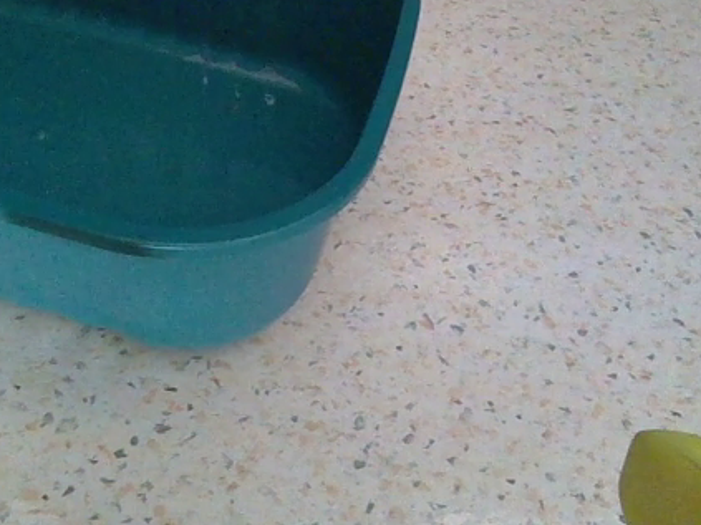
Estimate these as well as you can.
How far must I push the gripper forward so the fingertips line up with the teal tray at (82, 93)? No need to be exact. 182 mm
Should the TCP slide left or right to align with the teal tray? Left
How much higher or lower than the tool line is the teal tray, as seen by the wrist camera? No need to be exact. Up 4 mm
